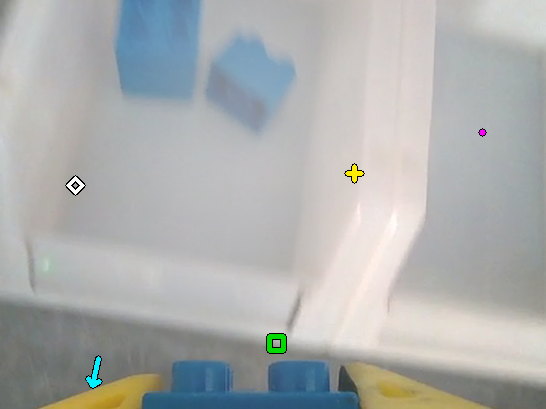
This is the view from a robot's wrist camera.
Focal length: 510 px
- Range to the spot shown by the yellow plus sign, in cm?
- Roughly 16.1cm.
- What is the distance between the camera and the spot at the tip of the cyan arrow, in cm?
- Roughly 19.5cm.
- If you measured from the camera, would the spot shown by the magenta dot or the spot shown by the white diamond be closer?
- The spot shown by the white diamond.
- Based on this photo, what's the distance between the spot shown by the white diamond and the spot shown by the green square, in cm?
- Roughly 10.7cm.
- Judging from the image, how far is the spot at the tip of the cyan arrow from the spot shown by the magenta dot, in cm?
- Roughly 21.4cm.
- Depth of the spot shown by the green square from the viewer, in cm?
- Roughly 21.4cm.
